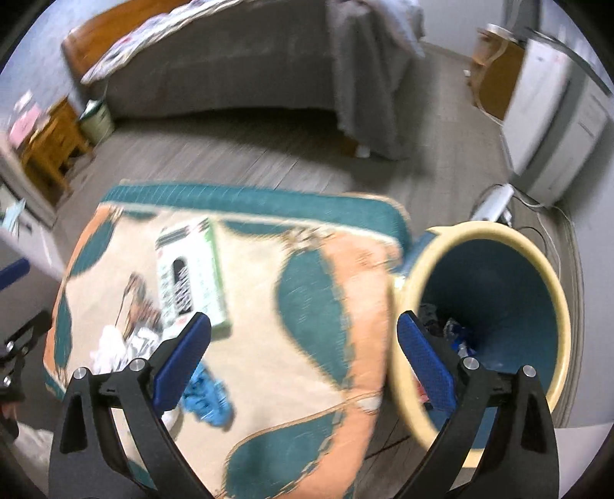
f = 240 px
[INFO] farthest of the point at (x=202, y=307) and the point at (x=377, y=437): The point at (x=377, y=437).
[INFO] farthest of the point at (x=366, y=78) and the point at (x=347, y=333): The point at (x=366, y=78).
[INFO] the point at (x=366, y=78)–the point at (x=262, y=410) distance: 23.5 inches.
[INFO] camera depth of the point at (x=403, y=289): 7.3 inches.
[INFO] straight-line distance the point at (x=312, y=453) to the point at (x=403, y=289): 6.4 inches.
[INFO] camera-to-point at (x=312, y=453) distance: 5.7 inches.
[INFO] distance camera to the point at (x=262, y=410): 6.7 inches.
